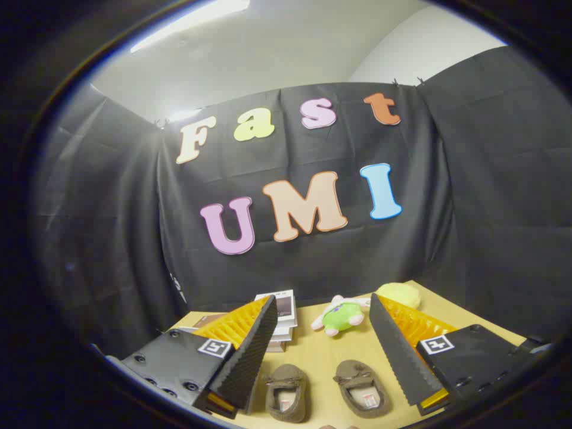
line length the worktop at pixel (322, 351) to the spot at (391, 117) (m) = 1.415
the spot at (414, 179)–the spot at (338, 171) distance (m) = 0.437
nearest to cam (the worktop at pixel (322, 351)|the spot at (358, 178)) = worktop at pixel (322, 351)
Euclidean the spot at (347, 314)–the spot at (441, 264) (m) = 0.768
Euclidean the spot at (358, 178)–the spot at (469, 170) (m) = 0.667
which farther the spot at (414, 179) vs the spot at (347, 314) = spot at (414, 179)
